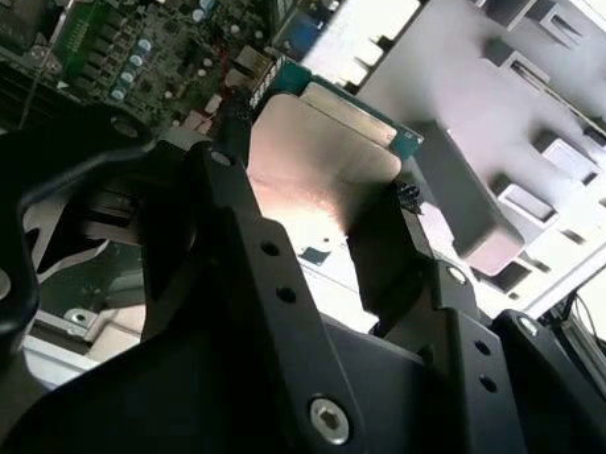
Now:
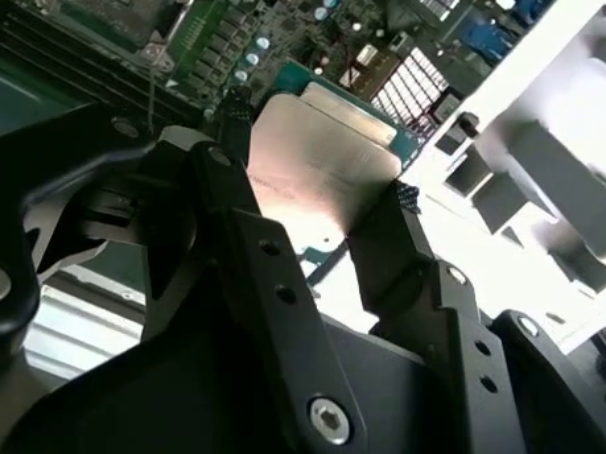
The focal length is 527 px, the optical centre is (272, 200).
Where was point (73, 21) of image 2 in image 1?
out of view
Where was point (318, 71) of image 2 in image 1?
[202, 73]
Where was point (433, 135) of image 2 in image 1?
hidden
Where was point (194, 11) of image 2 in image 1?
[76, 14]
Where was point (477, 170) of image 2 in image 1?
hidden
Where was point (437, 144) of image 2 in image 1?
hidden
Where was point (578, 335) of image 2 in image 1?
hidden
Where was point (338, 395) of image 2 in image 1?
on the gripper
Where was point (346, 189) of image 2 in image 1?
moved
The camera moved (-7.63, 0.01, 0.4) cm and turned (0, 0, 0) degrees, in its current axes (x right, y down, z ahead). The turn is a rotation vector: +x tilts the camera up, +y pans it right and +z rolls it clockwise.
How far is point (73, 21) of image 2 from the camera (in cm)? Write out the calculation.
Match in image 1: out of view, so can't triangulate
Depth ~ 32.9 cm
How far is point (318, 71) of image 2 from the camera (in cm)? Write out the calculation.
Match in image 1: (202, 73)
Lens distortion: small
Corrected for the turn = (202, 73) rotated by (0, 0, 0) degrees = (202, 73)
Shift in x = 202 - 318 = -116 px
Pixels from centre = 202 - 272 = -70 px
Depth = (focal length * move right - pixels from centre * move ahead) / shift = (527 * (-7.63) - (-70) * 0.4) / (-116) = (-4021.01 - (-28)) / (-116) = -3993.01 / (-116) = 34.4 cm
